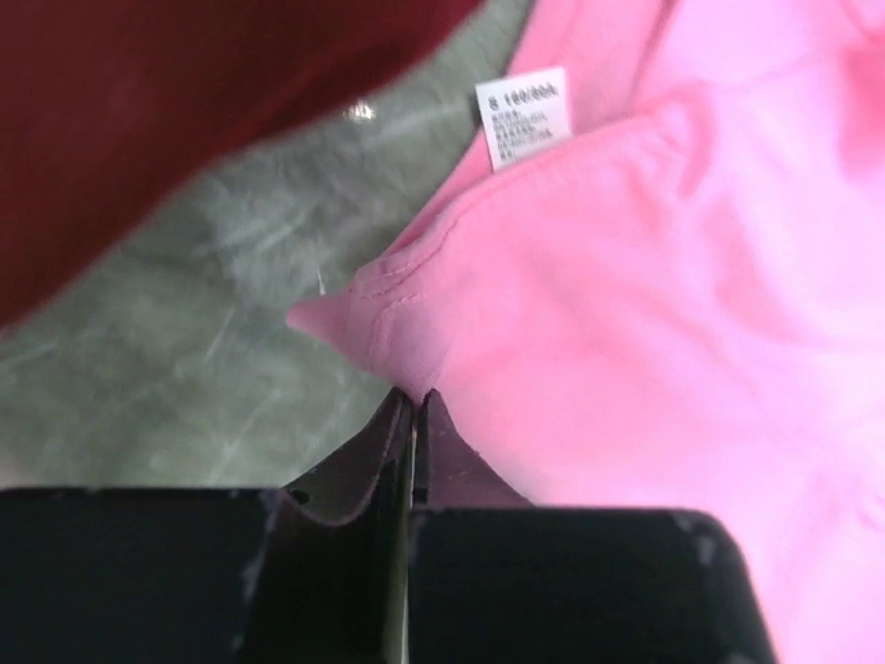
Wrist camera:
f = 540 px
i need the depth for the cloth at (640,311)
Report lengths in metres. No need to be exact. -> 0.19
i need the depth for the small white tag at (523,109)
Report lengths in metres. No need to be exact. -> 0.17
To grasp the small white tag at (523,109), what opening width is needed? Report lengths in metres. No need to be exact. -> 0.03
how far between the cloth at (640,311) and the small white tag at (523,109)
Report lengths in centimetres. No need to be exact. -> 8
